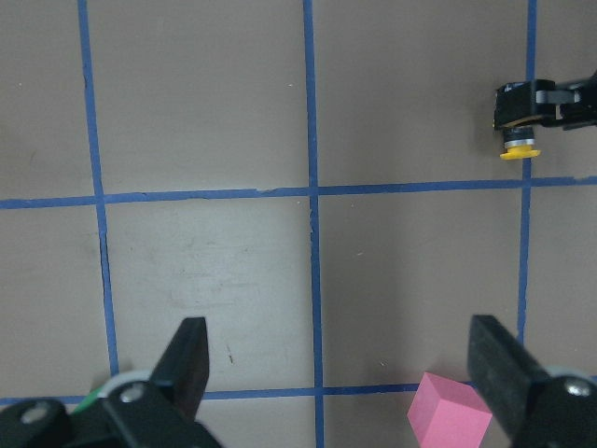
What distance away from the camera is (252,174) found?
0.481m

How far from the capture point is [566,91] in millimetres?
389

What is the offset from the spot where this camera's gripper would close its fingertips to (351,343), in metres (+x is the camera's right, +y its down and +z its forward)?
(0.041, 0.103, 0.349)

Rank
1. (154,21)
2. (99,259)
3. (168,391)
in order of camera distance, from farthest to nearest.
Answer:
(99,259) → (154,21) → (168,391)

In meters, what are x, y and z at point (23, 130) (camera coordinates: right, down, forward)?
(-0.306, -0.100, 0.471)

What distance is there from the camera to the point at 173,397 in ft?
0.360

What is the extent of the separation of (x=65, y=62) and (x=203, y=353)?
0.448 meters

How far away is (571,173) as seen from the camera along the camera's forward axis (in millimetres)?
487

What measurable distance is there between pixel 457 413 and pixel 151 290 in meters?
0.358

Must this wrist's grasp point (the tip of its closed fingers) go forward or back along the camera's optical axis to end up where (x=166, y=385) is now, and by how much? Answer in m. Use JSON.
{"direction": "back", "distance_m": 0.051}

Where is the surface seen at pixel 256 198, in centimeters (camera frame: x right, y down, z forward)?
(-5.6, -2.7, 48.5)

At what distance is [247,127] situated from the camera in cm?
47.5

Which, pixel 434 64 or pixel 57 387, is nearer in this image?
pixel 434 64

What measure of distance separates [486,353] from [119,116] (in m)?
0.453

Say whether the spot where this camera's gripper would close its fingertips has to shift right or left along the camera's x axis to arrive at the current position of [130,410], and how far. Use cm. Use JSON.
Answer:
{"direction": "left", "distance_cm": 4.9}

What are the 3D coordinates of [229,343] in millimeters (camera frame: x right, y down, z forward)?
(-89, 141, 506)

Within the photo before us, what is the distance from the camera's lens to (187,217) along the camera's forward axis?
0.486 metres

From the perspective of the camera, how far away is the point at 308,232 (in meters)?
0.491

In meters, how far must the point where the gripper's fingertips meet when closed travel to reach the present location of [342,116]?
0.352

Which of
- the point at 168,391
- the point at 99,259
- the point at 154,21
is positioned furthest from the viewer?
the point at 99,259

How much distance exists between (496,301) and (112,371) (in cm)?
45.4

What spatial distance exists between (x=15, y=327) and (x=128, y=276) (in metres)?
0.146

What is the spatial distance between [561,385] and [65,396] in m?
0.559

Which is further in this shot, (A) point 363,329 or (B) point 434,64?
(A) point 363,329

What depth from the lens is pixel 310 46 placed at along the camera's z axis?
46.5cm

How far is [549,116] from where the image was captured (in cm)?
40.8

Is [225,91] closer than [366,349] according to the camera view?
Yes
